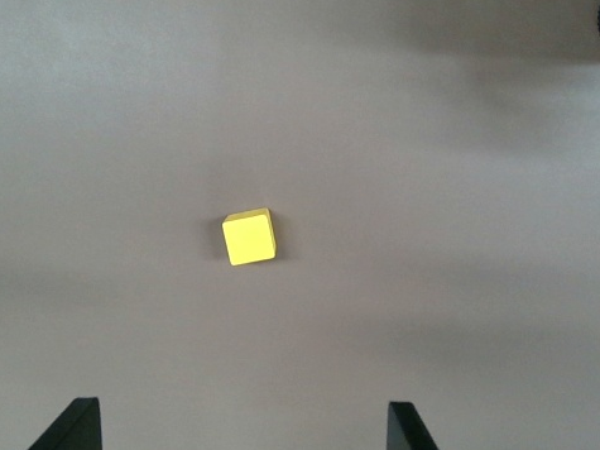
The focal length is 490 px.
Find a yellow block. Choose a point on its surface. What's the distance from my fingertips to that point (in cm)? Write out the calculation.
Where the fingertips would meet: pixel (248, 413), depth ≈ 16.4 cm
Yellow block: pixel (250, 237), depth ≈ 52.6 cm
Forward = object depth - fingertip depth = 52.6 - 16.4 = 36.2 cm
Right of the fingertips ≈ -2.2 cm
Down from the fingertips ≈ -5.8 cm
Distance = √(forward² + right² + down²) = √(36.2² + (-2.2)² + (-5.8)²) = 36.7 cm
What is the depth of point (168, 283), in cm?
59.4
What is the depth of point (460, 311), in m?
0.595
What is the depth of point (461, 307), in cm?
59.4
